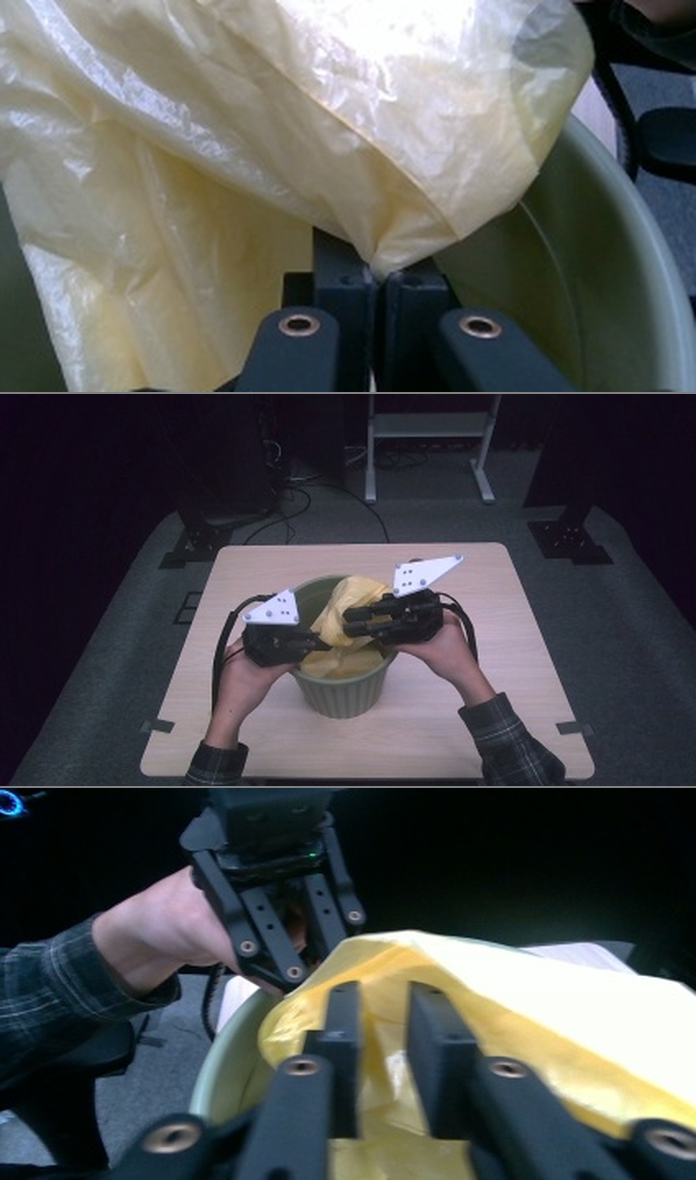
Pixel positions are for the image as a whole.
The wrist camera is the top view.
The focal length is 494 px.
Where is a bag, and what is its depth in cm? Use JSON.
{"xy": [265, 111], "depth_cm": 8.8}
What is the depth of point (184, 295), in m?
0.122
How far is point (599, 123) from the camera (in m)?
0.438
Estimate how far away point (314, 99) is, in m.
0.083
